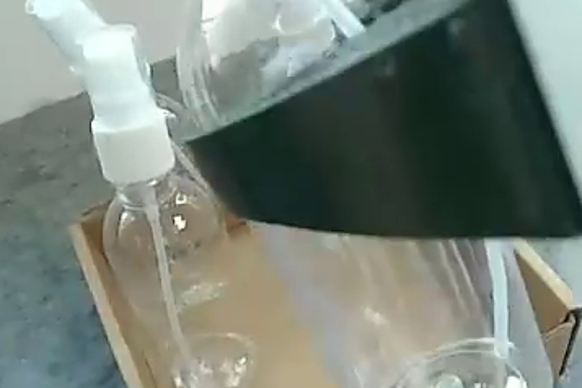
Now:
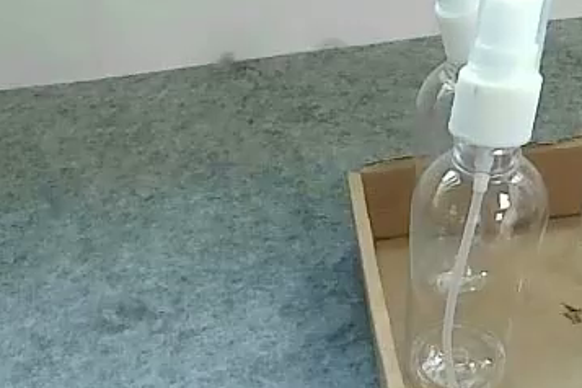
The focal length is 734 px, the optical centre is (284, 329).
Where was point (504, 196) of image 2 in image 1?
[178, 217]
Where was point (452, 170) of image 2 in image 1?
[124, 210]
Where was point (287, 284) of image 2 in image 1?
[49, 344]
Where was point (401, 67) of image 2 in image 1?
hidden
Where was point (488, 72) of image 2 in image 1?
[111, 120]
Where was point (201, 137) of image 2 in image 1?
out of view
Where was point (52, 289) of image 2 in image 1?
out of view
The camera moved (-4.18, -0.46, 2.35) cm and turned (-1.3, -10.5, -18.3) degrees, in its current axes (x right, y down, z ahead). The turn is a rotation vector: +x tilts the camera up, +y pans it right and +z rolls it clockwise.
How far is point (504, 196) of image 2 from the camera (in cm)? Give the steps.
Match in image 1: (178, 217)
Lens distortion: small
Corrected for the turn = (178, 217) rotated by (1.3, 10.5, 18.3) degrees = (354, 194)
Shift in x = 354 − 504 = -150 px
Pixels from centre = 354 − 284 = 70 px
Depth = (focal length × move right − pixels from centre × move ahead) ÷ shift = (734 × (-4.18) − 70 × 2.35) ÷ (-150) = (-3068.12 − 164.5) ÷ (-150) = -3232.62 ÷ (-150) = 21.6 cm
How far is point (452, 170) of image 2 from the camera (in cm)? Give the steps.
Match in image 1: (124, 210)
Lens distortion: small
Corrected for the turn = (124, 210) rotated by (1.3, 10.5, 18.3) degrees = (305, 173)
Shift in x = 305 − 452 = -147 px
Pixels from centre = 305 − 284 = 21 px
Depth = (focal length × move right − pixels from centre × move ahead) ÷ shift = (734 × (-4.18) − 21 × 2.35) ÷ (-147) = (-3068.12 − 49.35) ÷ (-147) = -3117.47 ÷ (-147) = 21.2 cm
